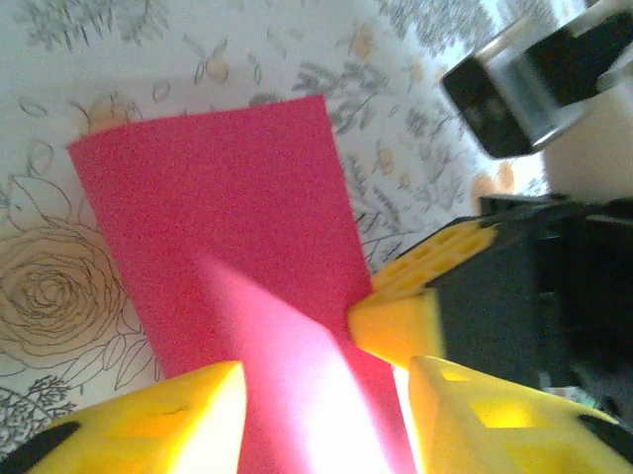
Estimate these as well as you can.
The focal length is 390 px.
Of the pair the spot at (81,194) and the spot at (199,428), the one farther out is the spot at (81,194).
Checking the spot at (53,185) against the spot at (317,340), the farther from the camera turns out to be the spot at (317,340).
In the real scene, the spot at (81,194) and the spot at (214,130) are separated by 4.7 centimeters, point to point.
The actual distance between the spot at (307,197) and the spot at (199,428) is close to 8.6 centimeters.
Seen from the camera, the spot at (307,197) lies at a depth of 13.5 centimeters.
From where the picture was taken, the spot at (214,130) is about 11.5 centimeters away.
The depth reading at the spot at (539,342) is 12.6 centimeters.
